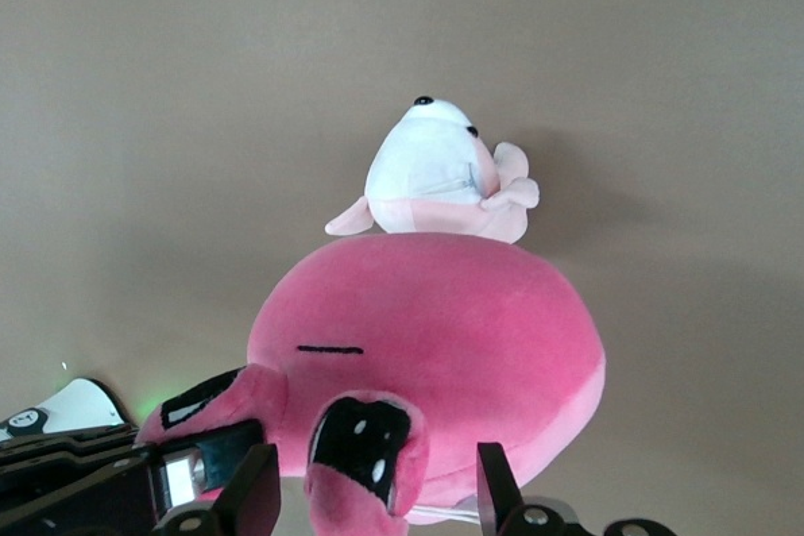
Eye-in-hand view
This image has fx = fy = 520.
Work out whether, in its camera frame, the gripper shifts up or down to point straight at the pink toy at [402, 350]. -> up
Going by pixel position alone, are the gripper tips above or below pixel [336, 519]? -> above
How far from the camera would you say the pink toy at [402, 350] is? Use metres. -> approx. 0.194 m
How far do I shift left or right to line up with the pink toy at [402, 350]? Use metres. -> right by 0.008 m
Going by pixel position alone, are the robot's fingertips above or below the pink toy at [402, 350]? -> below
